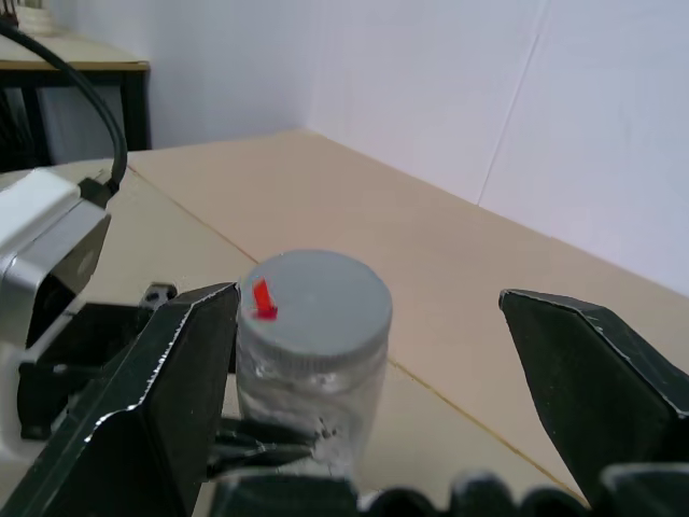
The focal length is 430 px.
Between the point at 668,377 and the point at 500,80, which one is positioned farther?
the point at 500,80

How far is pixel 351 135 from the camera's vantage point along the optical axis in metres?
0.836

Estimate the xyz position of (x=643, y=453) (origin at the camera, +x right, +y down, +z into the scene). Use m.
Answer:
(0.043, 0.028, 0.061)

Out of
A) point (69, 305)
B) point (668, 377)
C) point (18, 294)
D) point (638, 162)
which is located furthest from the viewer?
point (638, 162)

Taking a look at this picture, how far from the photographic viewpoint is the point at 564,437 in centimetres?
7.8

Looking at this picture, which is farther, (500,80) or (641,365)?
(500,80)

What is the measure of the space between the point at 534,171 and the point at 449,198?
143mm

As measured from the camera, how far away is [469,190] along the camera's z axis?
0.712 m

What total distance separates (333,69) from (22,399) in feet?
2.610

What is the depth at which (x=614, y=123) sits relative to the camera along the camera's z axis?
0.557m

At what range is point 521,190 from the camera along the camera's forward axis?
65.8 centimetres

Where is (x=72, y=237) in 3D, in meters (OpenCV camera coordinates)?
(-0.088, -0.007, 0.139)

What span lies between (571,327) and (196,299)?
68 millimetres

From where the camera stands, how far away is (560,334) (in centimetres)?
7.8

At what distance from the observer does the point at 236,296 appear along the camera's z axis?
0.100m

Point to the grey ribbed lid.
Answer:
[313,303]

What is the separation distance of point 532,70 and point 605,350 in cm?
65.2

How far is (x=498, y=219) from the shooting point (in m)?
0.689
